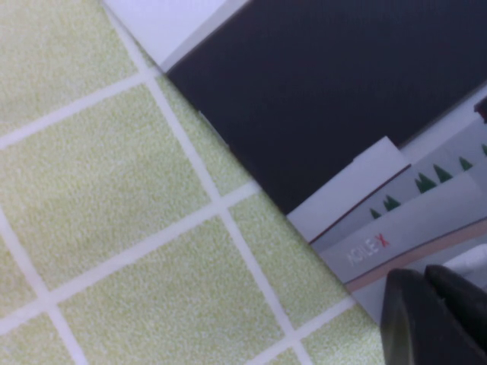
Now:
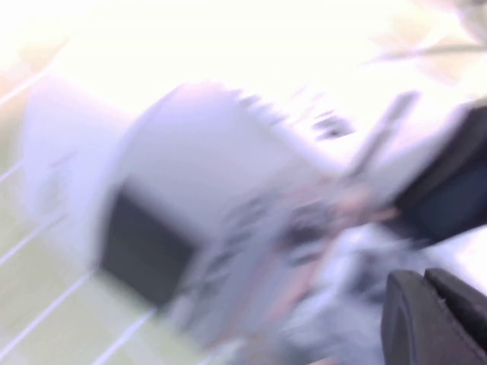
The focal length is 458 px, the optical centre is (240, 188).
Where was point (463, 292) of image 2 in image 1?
on the gripper
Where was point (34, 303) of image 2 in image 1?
[52, 78]
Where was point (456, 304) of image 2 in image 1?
on the gripper
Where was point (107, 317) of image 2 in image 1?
[183, 153]
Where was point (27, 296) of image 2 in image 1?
[39, 61]
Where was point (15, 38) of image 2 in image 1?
out of view
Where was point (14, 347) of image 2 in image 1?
out of view
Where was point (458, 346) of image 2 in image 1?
on the gripper
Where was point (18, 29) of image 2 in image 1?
out of view
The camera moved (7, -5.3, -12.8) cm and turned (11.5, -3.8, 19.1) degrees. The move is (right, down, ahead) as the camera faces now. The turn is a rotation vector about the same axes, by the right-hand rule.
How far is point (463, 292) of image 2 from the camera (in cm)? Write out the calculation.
Same point in image 1: it moves with the camera, so can't triangulate
Depth by eye: about 9.7 cm
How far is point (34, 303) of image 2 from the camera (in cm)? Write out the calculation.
Same point in image 1: (52, 78)
Lens distortion: small
With the camera's turn undone = (52, 78) rotated by (-11.5, 3.8, -19.1) degrees = (79, 231)
Parallax in y = 231 - 303 = -72 px
Pixels from centre = 231 - 188 = 43 px
Depth = (focal length * move down - pixels from centre * move ahead) / parallax = (458 * (-5.3) - 43 * (-12.8)) / (-72) = (-2427.4 - (-550.4)) / (-72) = -1877 / (-72) = 26.1 cm
